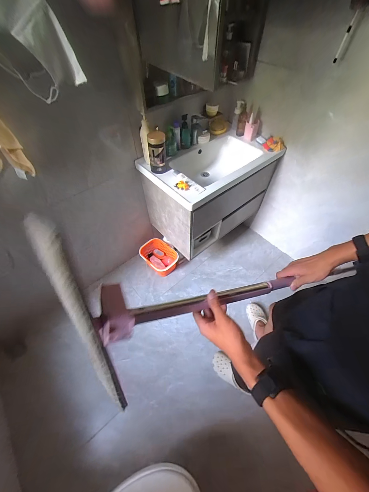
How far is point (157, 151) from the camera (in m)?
1.04
